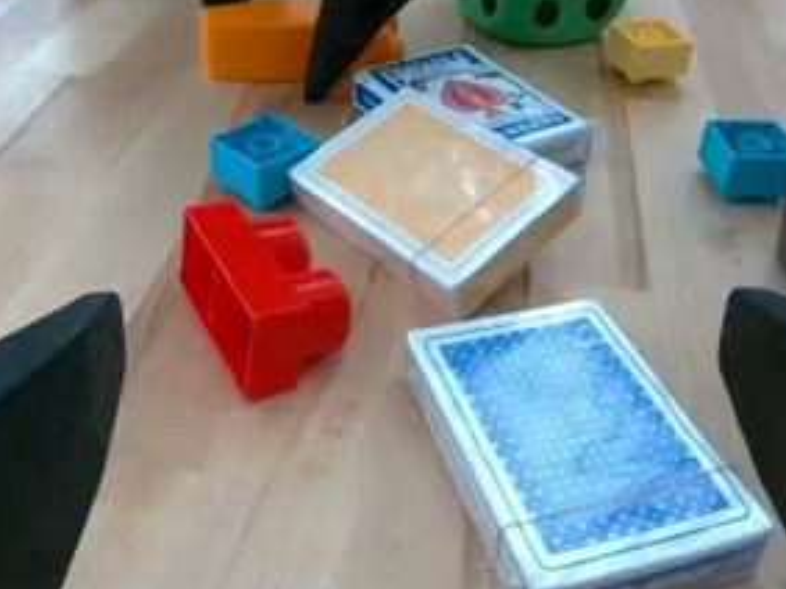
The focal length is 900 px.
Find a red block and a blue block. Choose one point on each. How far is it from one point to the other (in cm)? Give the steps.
Red block: at (270, 301), depth ≈ 27.5 cm
Blue block: at (259, 148), depth ≈ 36.9 cm
Difference in the image plane ≈ 5.0 cm
Depth difference = 36.9 - 27.5 = 9.4 cm
Total distance = √(difference in the image plane² + depth difference²) = √(5.0² + 9.4²) = 10.6 cm
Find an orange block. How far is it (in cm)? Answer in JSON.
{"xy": [259, 31], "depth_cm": 44.9}
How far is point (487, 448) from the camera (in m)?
0.244
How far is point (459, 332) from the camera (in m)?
0.282
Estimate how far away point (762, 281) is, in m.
0.336
